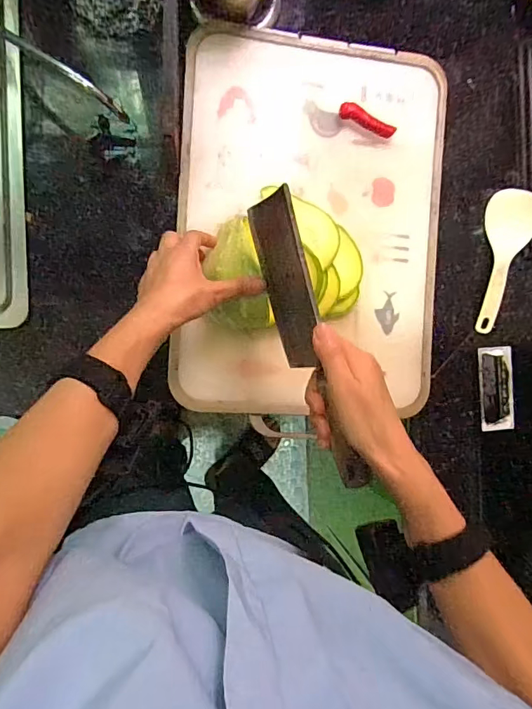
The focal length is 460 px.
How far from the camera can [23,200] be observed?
0.505 m

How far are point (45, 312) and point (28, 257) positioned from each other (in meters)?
0.064

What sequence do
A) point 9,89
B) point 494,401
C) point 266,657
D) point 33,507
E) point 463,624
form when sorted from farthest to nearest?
point 494,401
point 9,89
point 463,624
point 33,507
point 266,657

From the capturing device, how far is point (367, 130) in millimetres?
549

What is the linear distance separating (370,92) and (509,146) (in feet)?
0.681

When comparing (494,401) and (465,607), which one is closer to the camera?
(465,607)

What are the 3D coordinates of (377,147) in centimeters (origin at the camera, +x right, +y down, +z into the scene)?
(13.5, -25.2, 55.3)

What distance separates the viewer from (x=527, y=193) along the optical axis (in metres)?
0.580

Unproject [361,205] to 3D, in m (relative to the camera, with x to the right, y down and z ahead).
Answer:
(0.116, -0.182, 0.554)

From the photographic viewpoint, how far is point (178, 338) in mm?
521

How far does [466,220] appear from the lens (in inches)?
23.51

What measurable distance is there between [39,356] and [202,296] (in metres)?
0.220

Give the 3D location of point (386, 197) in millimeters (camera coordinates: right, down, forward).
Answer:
(148, -192, 557)

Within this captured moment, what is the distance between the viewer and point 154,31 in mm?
515

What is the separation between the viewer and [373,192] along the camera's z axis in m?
0.555

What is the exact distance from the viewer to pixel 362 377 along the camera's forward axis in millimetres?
367

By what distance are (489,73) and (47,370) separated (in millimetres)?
669

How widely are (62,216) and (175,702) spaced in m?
0.499

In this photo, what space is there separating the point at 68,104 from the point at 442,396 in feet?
1.873

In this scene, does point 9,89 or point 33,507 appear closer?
point 33,507

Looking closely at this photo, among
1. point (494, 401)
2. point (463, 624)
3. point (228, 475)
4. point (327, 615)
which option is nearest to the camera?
point (327, 615)

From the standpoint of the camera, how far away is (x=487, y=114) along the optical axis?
0.597 metres
